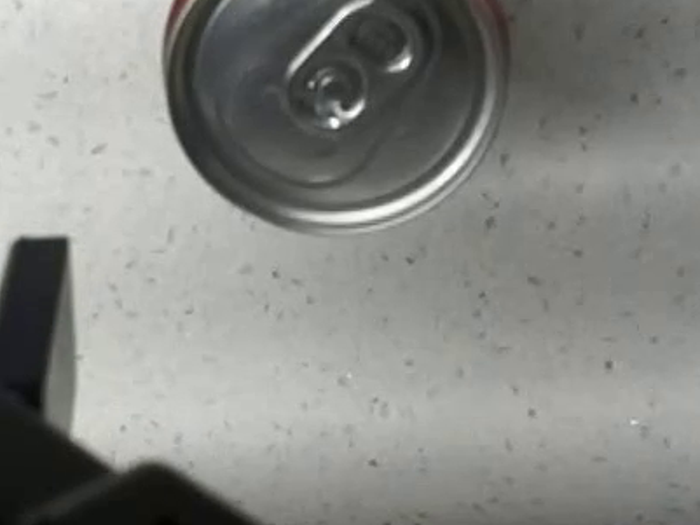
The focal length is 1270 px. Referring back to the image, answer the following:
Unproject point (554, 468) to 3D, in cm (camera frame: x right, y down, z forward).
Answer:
(5.6, 5.7, 38.0)

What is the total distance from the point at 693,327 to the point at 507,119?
8.0 cm

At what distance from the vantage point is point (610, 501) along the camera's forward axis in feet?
1.268

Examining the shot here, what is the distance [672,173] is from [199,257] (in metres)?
0.122

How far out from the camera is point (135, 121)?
320 mm

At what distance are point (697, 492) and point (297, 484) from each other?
0.112 meters

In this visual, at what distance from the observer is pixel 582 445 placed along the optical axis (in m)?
0.376

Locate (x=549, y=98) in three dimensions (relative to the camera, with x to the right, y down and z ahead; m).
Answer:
(0.048, -0.040, 0.318)

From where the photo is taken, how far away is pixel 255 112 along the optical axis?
0.204 m

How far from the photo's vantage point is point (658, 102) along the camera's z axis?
1.046ft

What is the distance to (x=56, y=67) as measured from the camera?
0.312m

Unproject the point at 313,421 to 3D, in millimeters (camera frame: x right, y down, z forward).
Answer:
(-11, 45, 372)

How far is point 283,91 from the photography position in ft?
0.663

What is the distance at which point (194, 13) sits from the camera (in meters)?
0.196

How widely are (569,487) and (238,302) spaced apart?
0.111m

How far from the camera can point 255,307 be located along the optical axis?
13.83 inches
